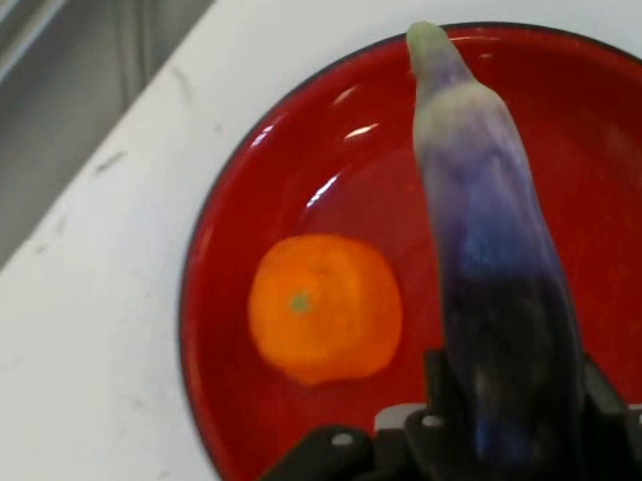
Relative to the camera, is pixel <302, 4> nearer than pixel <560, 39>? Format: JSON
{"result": false}
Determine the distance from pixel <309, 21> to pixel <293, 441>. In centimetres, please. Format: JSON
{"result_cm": 20.4}
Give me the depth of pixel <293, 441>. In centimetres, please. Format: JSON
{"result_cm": 35.1}
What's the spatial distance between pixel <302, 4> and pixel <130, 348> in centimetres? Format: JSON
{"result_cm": 18.9}
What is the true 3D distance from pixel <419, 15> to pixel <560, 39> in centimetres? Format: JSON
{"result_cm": 8.2}
